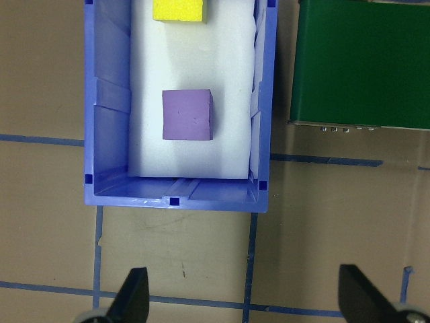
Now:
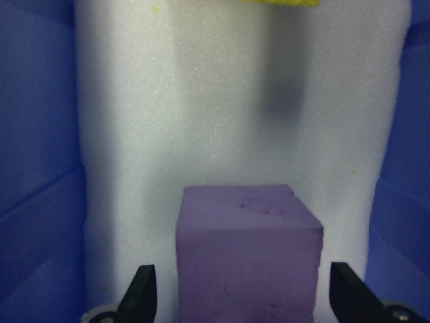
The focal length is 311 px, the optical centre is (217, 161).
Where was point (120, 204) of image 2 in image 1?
[144, 105]
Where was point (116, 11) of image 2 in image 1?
[145, 30]
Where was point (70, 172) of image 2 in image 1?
[126, 88]
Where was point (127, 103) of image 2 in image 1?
[148, 64]
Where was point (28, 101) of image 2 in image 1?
[117, 55]
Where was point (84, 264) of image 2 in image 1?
[128, 132]
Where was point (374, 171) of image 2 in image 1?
[249, 90]
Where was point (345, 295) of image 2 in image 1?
on the gripper
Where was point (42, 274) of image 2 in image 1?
[116, 116]
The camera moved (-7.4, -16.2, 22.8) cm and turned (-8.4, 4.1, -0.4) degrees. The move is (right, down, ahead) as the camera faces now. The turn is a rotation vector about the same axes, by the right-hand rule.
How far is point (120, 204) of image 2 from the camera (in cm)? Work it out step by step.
Match in image 1: (144, 105)
Lens distortion: small
With the camera's turn undone = (144, 105) rotated by (8.4, -4.1, 0.4) degrees = (117, 54)
Disparity in y = 54 - 204 = -150 px
Pixels from centre = 54 - 161 = -107 px
Depth = (focal length · move down - pixels from centre · move ahead) / disparity = (311 · (-16.2) - (-107) · 22.8) / (-150) = (-5038.2 - (-2439.6)) / (-150) = -2598.6 / (-150) = 17.3 cm
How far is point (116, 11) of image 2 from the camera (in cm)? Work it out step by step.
Match in image 1: (145, 30)
Lens distortion: small
With the camera's turn undone = (145, 30) rotated by (8.4, -4.1, 0.4) degrees = (116, -32)
Disparity in y = -32 - 11 = -43 px
Pixels from centre = -32 - 161 = -193 px
Depth = (focal length · move down - pixels from centre · move ahead) / disparity = (311 · (-16.2) - (-193) · 22.8) / (-43) = (-5038.2 - (-4400.4)) / (-43) = -637.8 / (-43) = 14.8 cm
